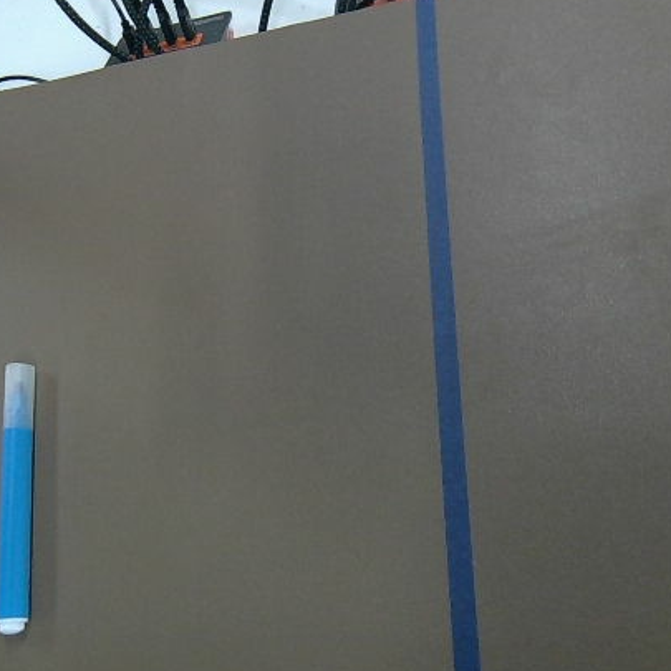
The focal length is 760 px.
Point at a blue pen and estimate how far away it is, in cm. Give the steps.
Location: (17, 458)
Opposite edges: (11, 634), (19, 364)
Apparent span = √((19 - 11)² + (634 - 364)²) = 270 px
Actual span ≈ 13.4 cm
Depth = focal length · actual span / apparent span = 760 · 13.4 / 270 = 37.7 cm
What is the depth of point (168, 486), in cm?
36.6
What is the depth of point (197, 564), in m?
0.349
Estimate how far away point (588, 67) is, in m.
0.367
